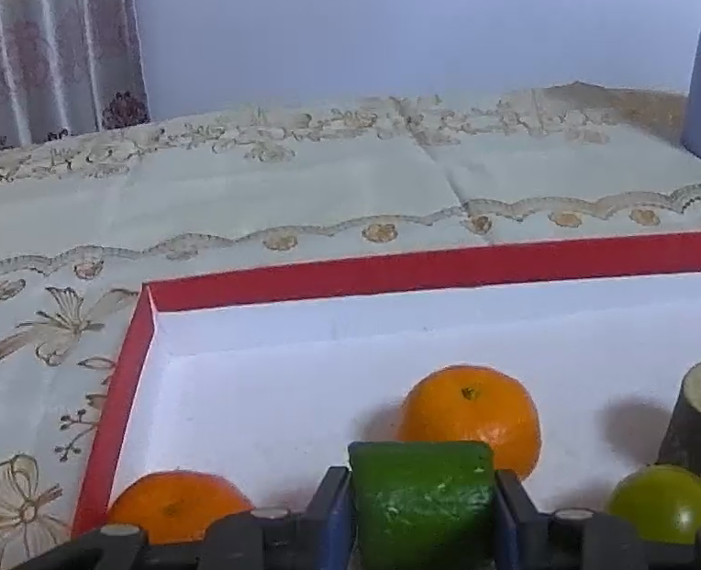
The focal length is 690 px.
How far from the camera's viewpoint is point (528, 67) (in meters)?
1.049

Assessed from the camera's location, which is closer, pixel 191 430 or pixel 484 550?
pixel 484 550

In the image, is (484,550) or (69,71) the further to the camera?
(69,71)

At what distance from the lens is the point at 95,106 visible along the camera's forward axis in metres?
1.210

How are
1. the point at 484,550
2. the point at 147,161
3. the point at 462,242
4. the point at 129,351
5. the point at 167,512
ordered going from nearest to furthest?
the point at 484,550 → the point at 167,512 → the point at 129,351 → the point at 462,242 → the point at 147,161

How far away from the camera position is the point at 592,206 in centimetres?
38.4

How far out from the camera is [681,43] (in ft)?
3.130

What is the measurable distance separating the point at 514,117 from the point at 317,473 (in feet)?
1.315

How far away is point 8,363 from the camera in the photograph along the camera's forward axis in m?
0.280

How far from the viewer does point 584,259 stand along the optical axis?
27.5cm

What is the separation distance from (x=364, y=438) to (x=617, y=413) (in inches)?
3.59

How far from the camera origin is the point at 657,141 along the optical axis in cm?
48.8

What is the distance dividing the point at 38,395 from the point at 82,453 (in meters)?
0.046

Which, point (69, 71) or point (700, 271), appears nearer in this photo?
point (700, 271)

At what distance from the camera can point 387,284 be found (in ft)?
0.892

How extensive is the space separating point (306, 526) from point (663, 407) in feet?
0.570

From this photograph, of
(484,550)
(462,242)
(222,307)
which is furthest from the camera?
(462,242)

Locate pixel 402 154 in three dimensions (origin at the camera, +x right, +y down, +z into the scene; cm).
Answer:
(3.5, -9.0, 46.5)

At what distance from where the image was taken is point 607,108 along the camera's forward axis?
0.552m

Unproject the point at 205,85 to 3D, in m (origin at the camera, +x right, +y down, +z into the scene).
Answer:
(-0.274, -0.368, 1.217)

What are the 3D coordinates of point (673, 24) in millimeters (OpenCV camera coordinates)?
(497, -421, 941)

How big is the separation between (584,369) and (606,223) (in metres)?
0.145

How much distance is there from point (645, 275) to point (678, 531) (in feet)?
0.495
